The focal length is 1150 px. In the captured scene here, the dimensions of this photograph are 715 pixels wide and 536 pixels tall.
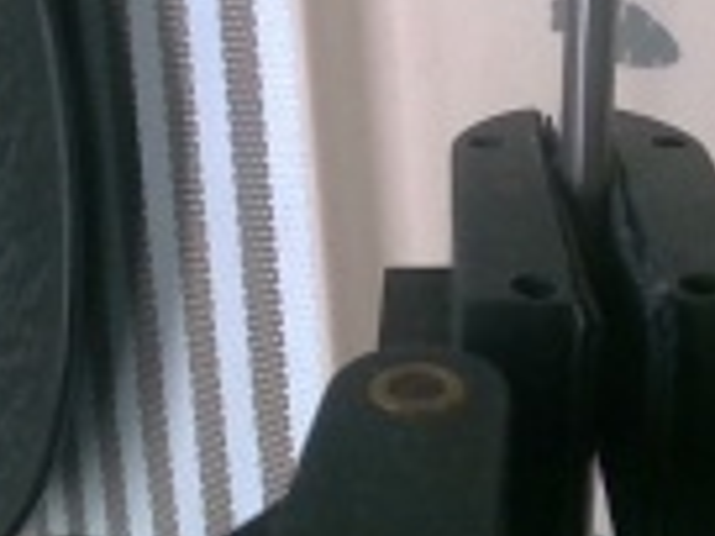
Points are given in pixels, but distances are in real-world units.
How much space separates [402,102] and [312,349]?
0.170 ft

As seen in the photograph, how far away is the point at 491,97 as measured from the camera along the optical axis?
0.504 ft

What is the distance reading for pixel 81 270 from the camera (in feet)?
0.71

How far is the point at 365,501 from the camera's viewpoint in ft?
0.19

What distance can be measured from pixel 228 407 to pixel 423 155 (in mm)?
80

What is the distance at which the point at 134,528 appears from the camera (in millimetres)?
264

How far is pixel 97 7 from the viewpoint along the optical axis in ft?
0.79

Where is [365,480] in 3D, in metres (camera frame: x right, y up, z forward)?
(0.001, -0.011, 0.060)

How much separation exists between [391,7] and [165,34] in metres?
0.07

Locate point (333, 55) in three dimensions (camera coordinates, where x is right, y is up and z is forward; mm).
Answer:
(-3, 31, 166)

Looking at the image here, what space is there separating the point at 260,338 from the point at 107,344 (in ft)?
0.20

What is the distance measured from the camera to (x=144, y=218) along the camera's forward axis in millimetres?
239

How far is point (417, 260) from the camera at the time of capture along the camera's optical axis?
0.556 feet

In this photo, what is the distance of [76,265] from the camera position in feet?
0.71

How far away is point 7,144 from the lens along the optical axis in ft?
0.87

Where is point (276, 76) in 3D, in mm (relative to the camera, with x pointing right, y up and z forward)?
(-14, 33, 195)
